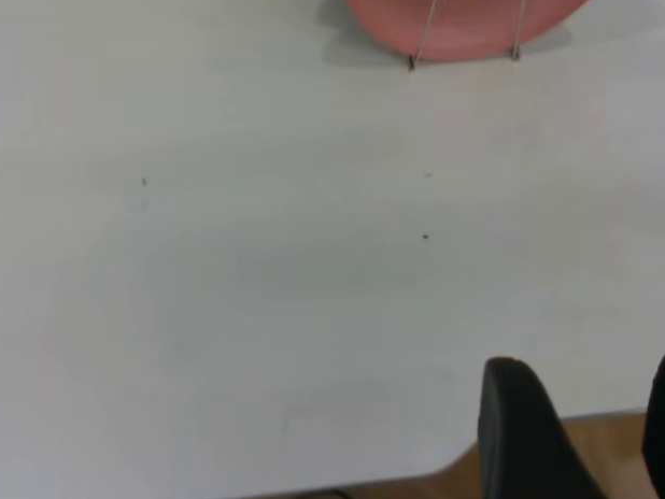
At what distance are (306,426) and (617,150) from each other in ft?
1.00

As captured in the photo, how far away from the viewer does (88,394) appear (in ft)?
1.43

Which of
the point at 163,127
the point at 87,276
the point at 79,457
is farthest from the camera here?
the point at 163,127

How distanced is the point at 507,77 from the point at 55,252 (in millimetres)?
368

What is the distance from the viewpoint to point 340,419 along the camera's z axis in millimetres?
423

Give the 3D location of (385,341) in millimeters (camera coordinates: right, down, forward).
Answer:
(36, 62, 442)

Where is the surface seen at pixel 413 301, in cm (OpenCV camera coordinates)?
(5.6, 3.6, 45.3)

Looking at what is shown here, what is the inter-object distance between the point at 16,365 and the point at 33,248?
8.5cm

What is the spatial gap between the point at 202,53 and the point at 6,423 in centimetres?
31.4

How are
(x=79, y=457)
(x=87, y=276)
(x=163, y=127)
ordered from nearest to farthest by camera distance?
(x=79, y=457)
(x=87, y=276)
(x=163, y=127)

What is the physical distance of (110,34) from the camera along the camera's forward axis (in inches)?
21.83

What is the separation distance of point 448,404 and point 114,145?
0.31 m

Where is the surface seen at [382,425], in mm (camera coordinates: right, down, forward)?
(32, 113, 420)

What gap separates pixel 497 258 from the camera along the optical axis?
0.46 m

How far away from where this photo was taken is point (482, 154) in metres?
0.50

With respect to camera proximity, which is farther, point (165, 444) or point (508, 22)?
point (508, 22)

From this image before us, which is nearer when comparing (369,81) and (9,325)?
(9,325)

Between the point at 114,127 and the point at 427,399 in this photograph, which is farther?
the point at 114,127

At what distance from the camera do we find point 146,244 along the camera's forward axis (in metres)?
0.48

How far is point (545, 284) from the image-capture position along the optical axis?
0.46m

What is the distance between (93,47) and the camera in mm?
550

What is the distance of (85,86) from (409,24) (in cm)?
26.1

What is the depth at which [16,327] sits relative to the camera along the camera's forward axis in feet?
1.50
